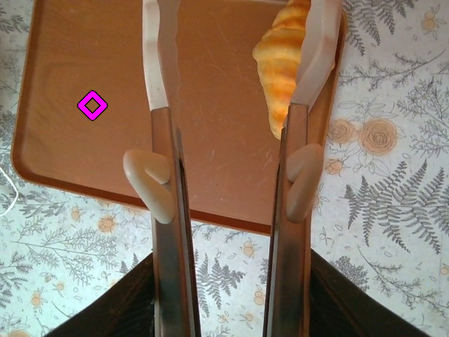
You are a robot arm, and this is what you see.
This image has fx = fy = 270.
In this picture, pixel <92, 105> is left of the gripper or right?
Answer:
left
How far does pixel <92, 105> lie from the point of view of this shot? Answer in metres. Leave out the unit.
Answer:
0.341
